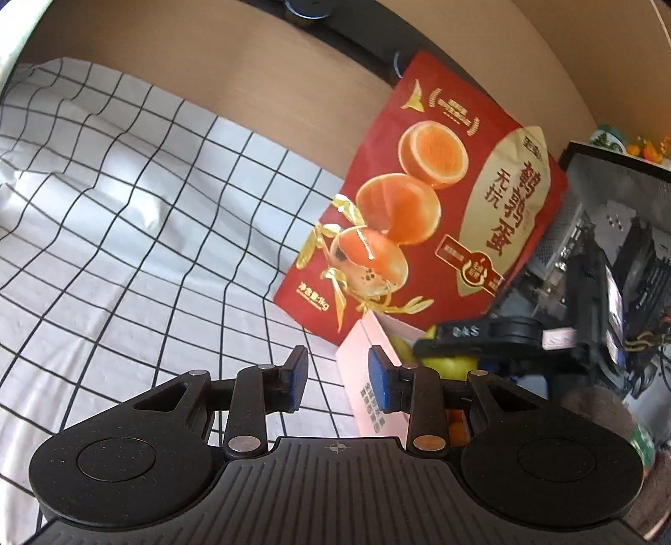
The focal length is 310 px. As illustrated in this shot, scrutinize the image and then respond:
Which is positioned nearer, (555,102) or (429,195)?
(429,195)

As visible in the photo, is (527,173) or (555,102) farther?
(555,102)

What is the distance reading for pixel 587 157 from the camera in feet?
1.062

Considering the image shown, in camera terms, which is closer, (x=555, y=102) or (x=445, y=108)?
(x=445, y=108)

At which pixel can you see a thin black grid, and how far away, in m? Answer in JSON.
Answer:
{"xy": [125, 234], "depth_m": 0.245}

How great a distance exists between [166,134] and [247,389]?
1.103ft

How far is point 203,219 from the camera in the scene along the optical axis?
0.300 m

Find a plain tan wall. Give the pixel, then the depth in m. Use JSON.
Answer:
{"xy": [260, 79], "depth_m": 0.302}

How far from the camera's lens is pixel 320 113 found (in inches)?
13.28

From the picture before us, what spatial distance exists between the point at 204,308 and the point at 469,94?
0.365 m

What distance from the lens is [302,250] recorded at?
344 mm

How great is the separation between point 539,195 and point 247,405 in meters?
0.407

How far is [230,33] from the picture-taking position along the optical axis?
264 mm

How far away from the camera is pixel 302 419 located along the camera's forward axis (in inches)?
8.78

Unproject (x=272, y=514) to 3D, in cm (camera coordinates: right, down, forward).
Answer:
(-1.1, 4.0, 4.1)

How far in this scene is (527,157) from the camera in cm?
31.3

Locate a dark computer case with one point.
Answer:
(620, 260)

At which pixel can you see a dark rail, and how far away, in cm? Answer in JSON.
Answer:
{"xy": [357, 37], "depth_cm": 28.9}

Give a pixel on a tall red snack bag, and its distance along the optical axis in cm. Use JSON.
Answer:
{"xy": [436, 201], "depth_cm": 30.8}

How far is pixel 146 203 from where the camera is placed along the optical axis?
257 millimetres

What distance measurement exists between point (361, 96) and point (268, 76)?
0.115 m

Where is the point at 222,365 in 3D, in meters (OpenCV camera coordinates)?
(-0.088, 0.069, 0.227)
